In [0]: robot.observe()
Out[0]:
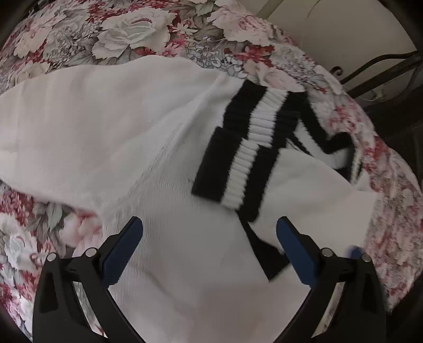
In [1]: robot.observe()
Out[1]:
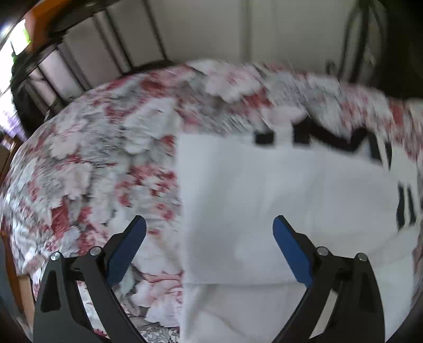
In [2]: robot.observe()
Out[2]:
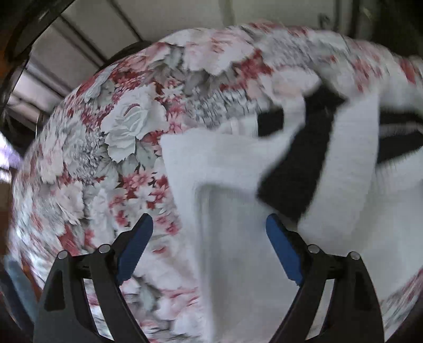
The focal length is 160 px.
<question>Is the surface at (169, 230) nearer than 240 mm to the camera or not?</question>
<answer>Yes.</answer>
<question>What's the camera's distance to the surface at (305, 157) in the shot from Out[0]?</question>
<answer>Roughly 152 mm.</answer>
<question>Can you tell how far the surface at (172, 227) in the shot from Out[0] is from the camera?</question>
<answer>Roughly 128 mm.</answer>
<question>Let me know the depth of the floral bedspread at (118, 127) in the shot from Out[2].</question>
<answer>Roughly 180 mm.</answer>
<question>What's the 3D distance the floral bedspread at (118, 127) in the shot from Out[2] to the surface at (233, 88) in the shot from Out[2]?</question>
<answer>Roughly 148 mm.</answer>
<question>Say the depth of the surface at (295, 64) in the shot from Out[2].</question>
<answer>Roughly 134 mm.</answer>
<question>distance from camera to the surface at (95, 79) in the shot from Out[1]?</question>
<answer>Roughly 597 mm.</answer>
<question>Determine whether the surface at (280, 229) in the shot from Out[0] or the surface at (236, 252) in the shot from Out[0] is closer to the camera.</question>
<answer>The surface at (280, 229) in the shot from Out[0].</answer>
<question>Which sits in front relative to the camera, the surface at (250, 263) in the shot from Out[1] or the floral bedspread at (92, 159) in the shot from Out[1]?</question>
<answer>The surface at (250, 263) in the shot from Out[1].</answer>
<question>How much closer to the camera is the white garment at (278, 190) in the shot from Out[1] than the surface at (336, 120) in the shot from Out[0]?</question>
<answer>30 mm.</answer>
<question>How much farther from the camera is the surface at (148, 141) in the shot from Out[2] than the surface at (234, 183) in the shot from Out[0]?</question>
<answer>29 mm.</answer>
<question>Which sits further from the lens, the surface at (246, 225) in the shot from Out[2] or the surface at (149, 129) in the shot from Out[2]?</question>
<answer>The surface at (149, 129) in the shot from Out[2].</answer>
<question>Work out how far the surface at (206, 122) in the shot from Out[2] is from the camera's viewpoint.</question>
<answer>Roughly 154 mm.</answer>
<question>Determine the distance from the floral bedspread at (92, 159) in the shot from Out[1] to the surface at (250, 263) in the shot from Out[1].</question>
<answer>Roughly 250 mm.</answer>
